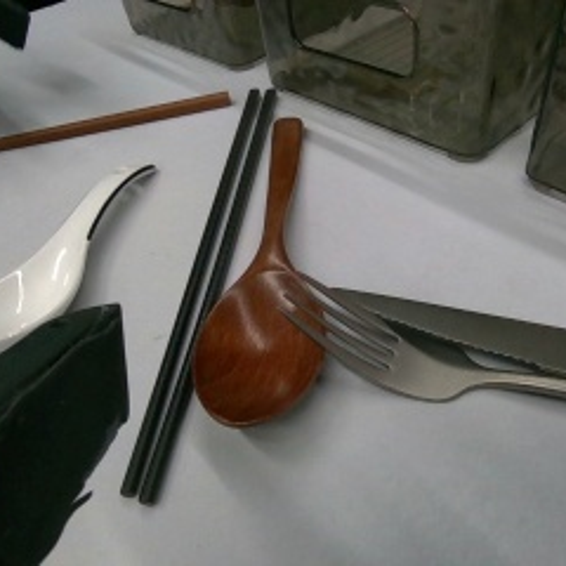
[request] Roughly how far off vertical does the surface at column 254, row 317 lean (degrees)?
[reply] 82
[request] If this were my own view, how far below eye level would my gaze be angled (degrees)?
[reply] 45
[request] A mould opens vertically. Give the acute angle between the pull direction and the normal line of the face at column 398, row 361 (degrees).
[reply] 12
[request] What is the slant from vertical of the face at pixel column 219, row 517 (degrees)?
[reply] 90
